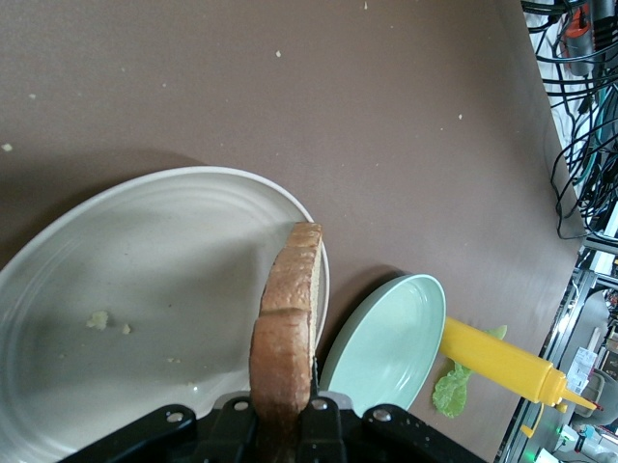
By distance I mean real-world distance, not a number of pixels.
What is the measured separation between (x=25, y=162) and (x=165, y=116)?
0.202ft

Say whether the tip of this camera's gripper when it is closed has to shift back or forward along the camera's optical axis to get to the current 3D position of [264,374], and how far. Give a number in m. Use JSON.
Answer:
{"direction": "back", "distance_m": 0.051}

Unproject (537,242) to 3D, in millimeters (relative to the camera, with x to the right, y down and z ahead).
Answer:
(446, 14, 737)

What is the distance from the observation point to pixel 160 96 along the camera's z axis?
177 mm

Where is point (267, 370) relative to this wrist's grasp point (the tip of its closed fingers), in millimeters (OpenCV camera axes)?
(-3, -21, -52)

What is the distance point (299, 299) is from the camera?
129mm

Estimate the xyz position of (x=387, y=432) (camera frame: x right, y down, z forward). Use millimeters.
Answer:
(21, 54, 102)

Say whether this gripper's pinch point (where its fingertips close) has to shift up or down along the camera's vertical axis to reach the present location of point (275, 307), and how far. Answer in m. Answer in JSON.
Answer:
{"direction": "up", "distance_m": 0.039}

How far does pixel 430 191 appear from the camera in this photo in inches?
15.03

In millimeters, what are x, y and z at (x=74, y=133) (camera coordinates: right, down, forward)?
(-101, -44, 158)

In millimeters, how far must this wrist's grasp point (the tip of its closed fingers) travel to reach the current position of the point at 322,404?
49

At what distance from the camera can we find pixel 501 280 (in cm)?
63.9

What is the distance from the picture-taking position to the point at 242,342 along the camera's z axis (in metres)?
0.222

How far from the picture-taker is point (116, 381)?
16.9 cm

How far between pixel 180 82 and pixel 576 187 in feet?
3.131

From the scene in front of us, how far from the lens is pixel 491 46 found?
1.263ft

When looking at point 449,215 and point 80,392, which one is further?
point 449,215

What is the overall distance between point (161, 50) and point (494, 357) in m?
0.443

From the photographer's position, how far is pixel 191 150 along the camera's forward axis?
19.6 centimetres

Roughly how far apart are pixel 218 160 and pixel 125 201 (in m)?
0.062

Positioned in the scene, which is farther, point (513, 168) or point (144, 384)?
point (513, 168)

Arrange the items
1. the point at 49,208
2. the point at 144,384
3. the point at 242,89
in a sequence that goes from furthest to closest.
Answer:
1. the point at 242,89
2. the point at 144,384
3. the point at 49,208

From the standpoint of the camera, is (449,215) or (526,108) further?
(526,108)

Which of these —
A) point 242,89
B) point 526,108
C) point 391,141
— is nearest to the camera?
point 242,89

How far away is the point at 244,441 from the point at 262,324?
32 millimetres

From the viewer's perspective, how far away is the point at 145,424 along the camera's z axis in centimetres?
10.6

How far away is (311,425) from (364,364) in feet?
0.955
